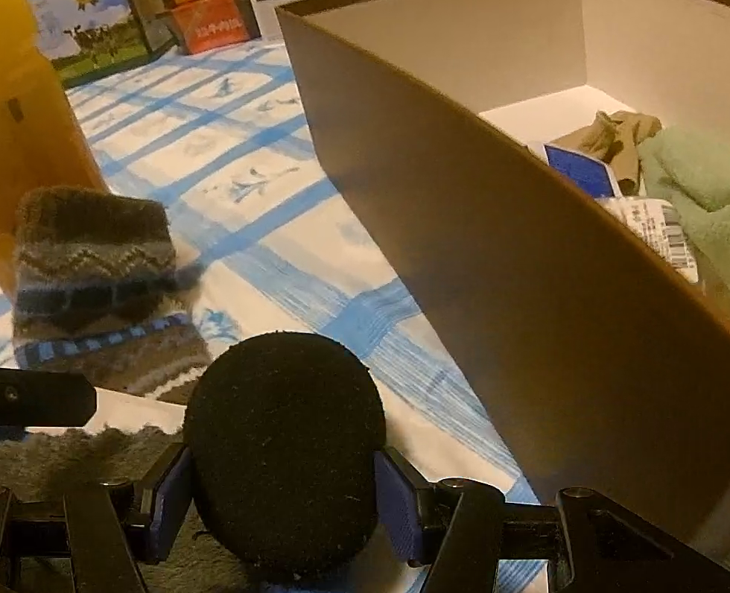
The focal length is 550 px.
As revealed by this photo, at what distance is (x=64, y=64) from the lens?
32.19 inches

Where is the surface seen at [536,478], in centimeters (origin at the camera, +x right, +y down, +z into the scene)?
(5.9, 6.0, 17.6)

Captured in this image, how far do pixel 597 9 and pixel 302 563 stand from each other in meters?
0.430

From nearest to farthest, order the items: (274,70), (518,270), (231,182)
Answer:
(518,270) → (231,182) → (274,70)

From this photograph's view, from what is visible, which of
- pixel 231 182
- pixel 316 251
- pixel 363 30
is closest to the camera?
pixel 316 251

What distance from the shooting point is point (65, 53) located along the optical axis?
2.634 ft

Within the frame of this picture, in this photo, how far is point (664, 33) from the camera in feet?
1.036

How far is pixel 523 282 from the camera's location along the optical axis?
141 millimetres

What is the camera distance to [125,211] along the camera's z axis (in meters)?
0.261

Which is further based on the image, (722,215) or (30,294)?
(30,294)

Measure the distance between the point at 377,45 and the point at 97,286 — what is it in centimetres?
24.5

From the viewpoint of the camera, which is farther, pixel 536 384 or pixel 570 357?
pixel 536 384

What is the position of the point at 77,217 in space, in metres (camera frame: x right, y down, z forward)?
(-0.134, -0.039, 0.237)

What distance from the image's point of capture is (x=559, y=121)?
38.6 centimetres

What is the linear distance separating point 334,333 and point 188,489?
0.143 metres

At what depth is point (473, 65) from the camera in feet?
1.276

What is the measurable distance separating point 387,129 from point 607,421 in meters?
0.135

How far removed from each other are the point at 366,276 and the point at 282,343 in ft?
0.488

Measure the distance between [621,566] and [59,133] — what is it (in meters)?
0.288

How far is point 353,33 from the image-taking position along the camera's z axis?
0.346 m

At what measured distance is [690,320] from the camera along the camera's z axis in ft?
0.258

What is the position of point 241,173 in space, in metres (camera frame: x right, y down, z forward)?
(-0.092, -0.094, 0.412)

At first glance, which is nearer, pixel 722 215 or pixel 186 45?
pixel 722 215
